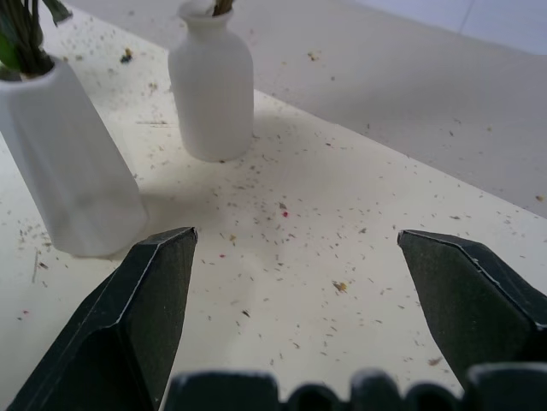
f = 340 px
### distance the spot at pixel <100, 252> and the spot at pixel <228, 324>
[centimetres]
about 11.4 cm

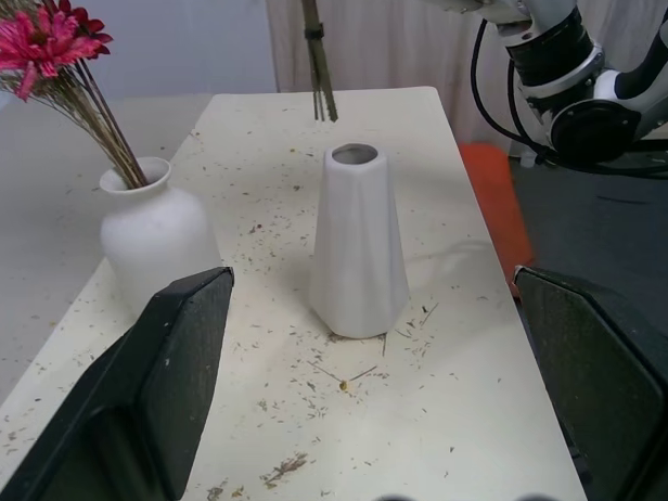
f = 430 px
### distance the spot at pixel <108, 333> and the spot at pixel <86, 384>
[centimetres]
about 31.6 cm

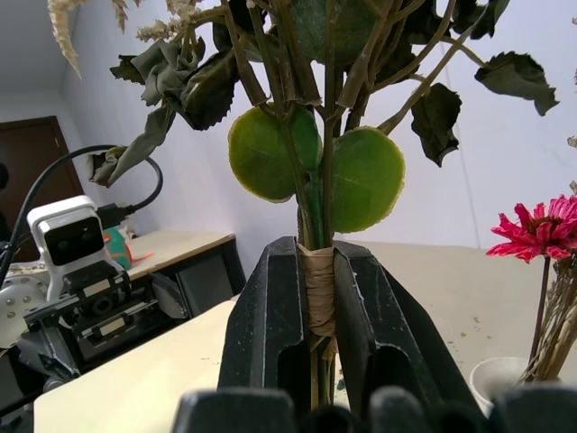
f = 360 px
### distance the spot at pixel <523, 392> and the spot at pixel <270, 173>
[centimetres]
about 6.8 cm

